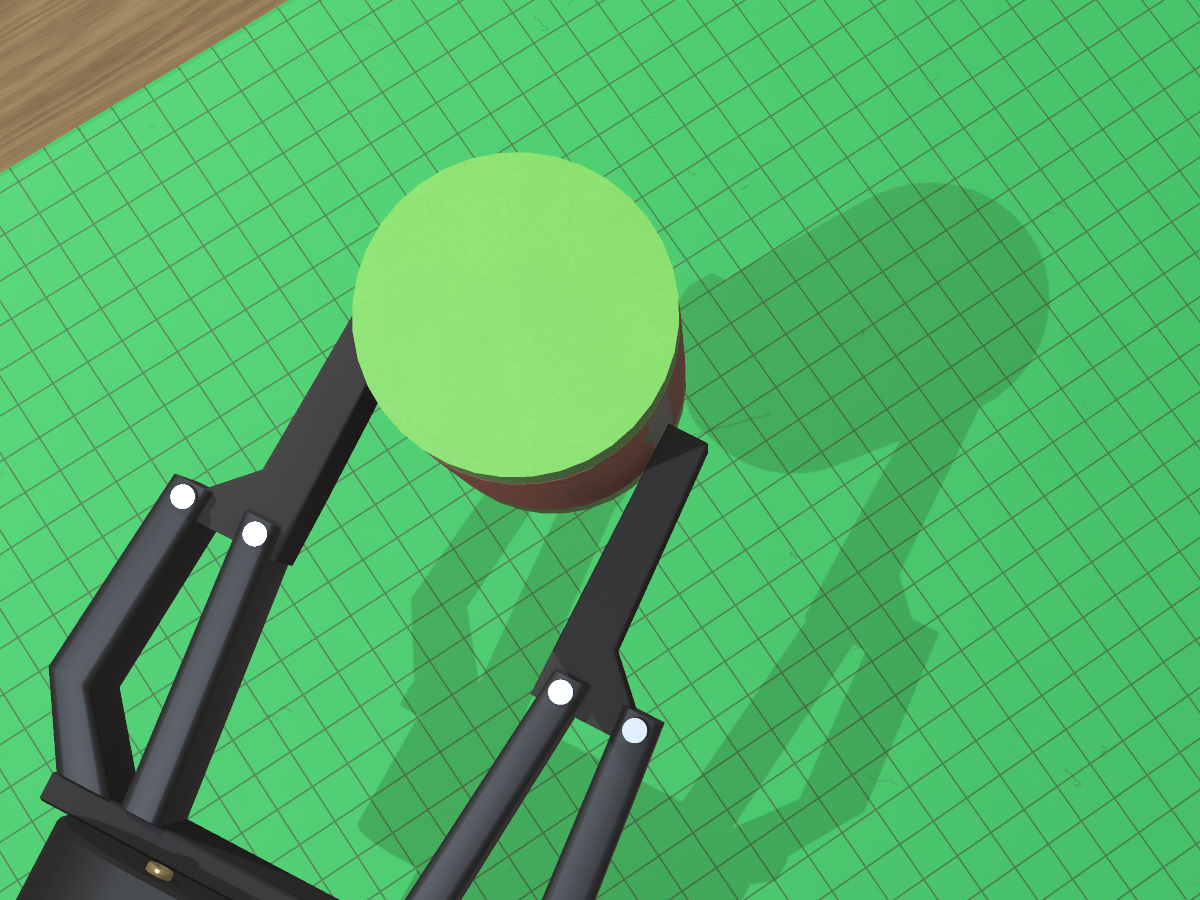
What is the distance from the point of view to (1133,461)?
69.3 cm

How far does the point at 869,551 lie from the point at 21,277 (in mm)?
244

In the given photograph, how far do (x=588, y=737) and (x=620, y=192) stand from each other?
29.0 centimetres

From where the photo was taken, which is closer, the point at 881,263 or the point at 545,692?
the point at 545,692

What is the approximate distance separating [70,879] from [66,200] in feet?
0.985

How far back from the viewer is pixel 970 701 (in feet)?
2.219

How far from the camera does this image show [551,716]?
1.492 feet

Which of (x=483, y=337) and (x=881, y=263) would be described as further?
(x=881, y=263)

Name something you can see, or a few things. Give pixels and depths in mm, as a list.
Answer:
- bottle (524,330): 404 mm

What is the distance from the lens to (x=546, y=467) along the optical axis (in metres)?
0.402

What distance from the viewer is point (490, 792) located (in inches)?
17.88

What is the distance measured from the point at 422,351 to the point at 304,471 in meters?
0.067

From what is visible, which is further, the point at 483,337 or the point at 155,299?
the point at 155,299

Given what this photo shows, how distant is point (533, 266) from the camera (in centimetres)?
40.5

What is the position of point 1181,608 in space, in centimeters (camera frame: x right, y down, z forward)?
(15.8, 4.3, 68.4)

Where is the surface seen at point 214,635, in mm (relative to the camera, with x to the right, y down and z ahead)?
(-70, 34, 459)

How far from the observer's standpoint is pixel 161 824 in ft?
1.504

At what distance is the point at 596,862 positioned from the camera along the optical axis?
0.453 metres
